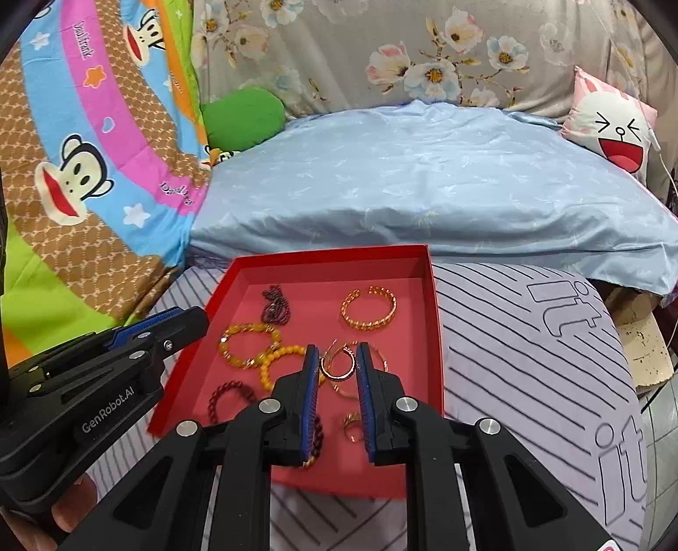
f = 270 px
is the surface at 154,95 further away than 0.4 m from cam yes
What is the Euclidean distance between the surface at 210,374 and the surface at 275,411 in metres? 0.238
For this image, determine the depth of the surface at 402,116. Give it in metres. 0.807
Taking 0.2 m as the threshold, is the surface at 538,187 beyond it from the camera? yes
From where this photo was taken, how far away is the surface at 397,181 in metres? 0.445
Between the surface at 402,116 and the surface at 154,95, what's the distance in metres? 0.793
Compute the depth of the surface at 275,411 in camera coordinates. Give it in metres. 0.073
